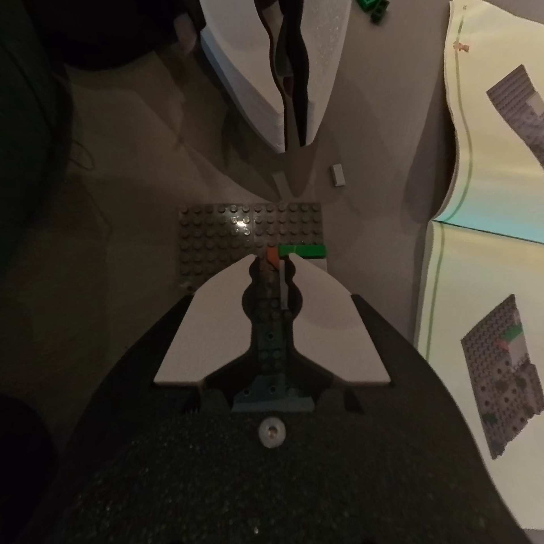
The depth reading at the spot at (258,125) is 11.3 cm.
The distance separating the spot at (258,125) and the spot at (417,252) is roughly 13.8 cm.
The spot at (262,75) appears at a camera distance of 9.9 cm.
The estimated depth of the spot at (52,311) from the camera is 14.2 cm.
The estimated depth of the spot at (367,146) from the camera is 17.0 cm.
